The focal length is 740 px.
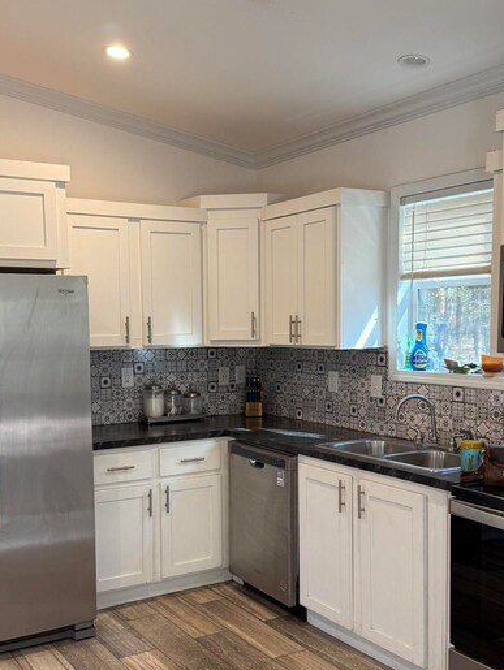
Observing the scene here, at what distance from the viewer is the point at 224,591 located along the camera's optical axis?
13.4ft

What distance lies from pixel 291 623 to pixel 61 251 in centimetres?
220

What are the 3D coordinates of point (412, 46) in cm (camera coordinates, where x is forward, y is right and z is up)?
(320, 67, 121)

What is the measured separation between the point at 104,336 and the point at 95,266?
39cm

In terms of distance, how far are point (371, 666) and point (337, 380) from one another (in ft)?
5.24

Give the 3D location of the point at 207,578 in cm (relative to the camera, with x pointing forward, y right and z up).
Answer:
(417, -26, -141)

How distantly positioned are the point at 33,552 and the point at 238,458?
120 cm

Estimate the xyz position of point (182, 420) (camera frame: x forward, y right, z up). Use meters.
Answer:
(4.37, -0.41, -0.52)

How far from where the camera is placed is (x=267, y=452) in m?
3.76

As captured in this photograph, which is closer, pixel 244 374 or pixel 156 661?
pixel 156 661

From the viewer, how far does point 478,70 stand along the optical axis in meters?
3.33

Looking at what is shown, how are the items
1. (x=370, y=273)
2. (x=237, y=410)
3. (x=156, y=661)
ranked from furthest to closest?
1. (x=237, y=410)
2. (x=370, y=273)
3. (x=156, y=661)

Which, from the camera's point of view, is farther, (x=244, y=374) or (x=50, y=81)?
(x=244, y=374)

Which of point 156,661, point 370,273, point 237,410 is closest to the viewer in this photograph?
point 156,661

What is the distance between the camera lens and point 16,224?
357 cm

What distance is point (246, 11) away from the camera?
9.93 ft

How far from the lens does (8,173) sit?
3531 mm

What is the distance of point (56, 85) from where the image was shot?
405 centimetres

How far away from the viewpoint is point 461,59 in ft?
10.7

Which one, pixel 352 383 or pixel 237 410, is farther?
pixel 237 410

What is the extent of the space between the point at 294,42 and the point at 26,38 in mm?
1255

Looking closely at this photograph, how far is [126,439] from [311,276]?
1302 mm

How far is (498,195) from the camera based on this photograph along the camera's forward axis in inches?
117
